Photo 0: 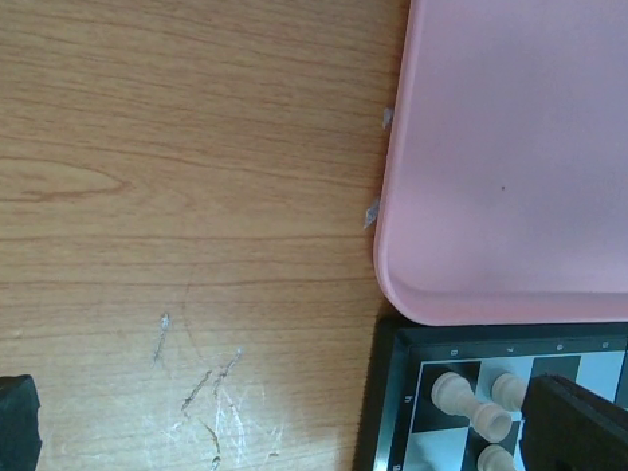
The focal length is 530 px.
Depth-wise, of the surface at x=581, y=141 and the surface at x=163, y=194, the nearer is the surface at x=163, y=194.
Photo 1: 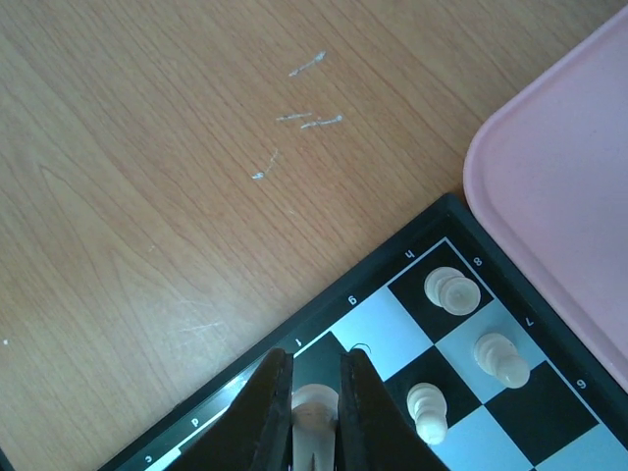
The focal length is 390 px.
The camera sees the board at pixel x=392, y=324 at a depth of 7 inches.
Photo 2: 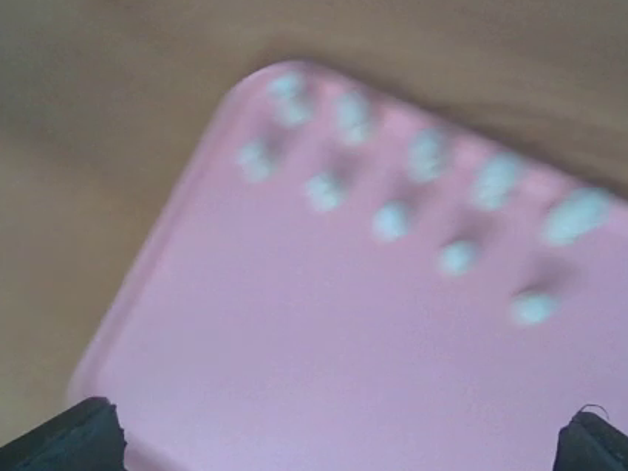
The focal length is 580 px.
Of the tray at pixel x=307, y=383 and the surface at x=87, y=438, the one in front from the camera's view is the surface at x=87, y=438.
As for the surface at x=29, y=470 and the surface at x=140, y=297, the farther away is the surface at x=140, y=297.
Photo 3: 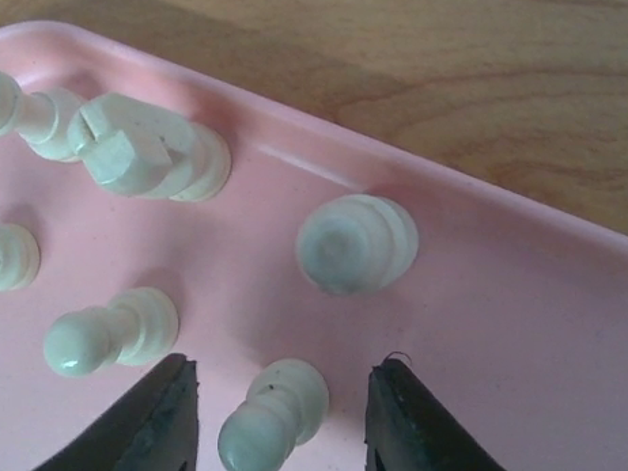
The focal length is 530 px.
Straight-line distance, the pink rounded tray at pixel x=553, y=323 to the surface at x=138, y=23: 4 inches.
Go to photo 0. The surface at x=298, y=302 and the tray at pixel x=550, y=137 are 5 inches apart.
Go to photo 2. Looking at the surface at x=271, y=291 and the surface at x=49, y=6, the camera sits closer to the surface at x=271, y=291.
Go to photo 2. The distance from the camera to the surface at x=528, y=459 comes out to 10 inches.
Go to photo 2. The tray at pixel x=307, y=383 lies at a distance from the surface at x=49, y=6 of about 11 inches.
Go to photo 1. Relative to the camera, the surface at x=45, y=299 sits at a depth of 8 inches.
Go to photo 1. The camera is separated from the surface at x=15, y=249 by 9 inches.
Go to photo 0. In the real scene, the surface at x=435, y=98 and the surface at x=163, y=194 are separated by 5 inches, point to point.
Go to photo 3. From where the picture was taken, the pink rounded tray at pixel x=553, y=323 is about 4 inches away.
